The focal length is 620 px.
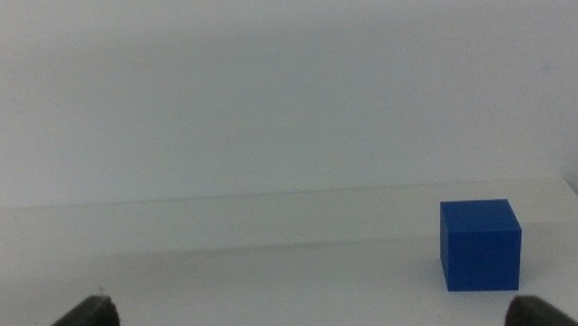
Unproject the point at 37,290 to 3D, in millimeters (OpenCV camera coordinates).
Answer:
(-210, 107, 518)

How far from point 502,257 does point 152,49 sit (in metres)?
0.382

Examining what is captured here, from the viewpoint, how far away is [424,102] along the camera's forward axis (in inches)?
24.38

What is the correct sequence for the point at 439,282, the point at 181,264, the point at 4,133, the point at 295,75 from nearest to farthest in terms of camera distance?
the point at 439,282 < the point at 181,264 < the point at 295,75 < the point at 4,133

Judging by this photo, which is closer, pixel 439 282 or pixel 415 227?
pixel 439 282

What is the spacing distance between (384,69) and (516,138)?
0.149 metres

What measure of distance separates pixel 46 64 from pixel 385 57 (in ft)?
1.121

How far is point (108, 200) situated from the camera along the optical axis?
27.03 inches

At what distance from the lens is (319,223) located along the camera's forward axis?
587 millimetres

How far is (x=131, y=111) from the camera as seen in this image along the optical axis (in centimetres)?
64.8

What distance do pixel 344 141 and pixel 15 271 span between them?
33.4 cm

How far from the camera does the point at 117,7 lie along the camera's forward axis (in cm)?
60.9

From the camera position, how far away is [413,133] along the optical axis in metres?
0.632

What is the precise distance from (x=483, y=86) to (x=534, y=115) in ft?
0.192

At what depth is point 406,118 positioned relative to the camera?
0.627 meters

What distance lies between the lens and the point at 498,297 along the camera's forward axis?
1.501ft

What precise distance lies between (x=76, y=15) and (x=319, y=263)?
341 millimetres

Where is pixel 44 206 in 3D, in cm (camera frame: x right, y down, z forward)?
(-27.2, 4.9, 69.3)

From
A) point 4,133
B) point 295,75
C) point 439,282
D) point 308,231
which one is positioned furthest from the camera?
point 4,133

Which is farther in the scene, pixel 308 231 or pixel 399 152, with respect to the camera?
pixel 399 152

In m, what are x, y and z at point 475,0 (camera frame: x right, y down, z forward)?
(0.171, -0.149, 0.581)

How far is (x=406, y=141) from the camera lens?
0.636m

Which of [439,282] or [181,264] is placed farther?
[181,264]
